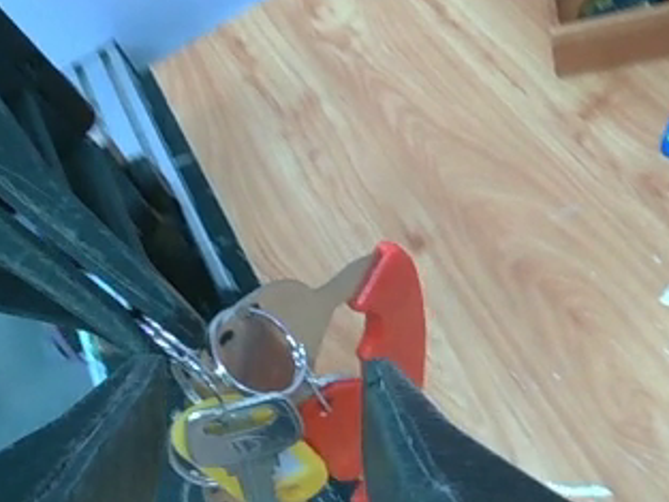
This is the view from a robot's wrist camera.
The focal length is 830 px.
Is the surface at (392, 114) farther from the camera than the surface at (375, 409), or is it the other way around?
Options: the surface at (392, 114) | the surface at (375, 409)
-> the surface at (392, 114)
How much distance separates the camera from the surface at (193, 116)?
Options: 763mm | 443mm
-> 763mm
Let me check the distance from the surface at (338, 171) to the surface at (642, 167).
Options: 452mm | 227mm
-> 227mm
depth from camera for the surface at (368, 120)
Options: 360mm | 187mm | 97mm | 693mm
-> 693mm
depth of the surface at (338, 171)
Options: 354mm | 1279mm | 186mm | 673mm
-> 673mm
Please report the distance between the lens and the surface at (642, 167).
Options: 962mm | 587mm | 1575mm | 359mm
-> 587mm
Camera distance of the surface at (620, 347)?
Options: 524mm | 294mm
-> 524mm
